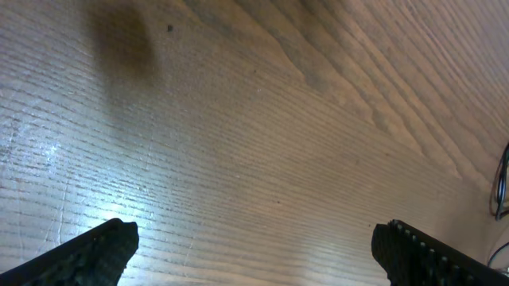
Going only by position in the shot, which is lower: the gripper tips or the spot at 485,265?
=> the spot at 485,265
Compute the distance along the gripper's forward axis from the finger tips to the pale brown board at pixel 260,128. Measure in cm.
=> ~10.1 centimeters
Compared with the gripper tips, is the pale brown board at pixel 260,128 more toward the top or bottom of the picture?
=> top
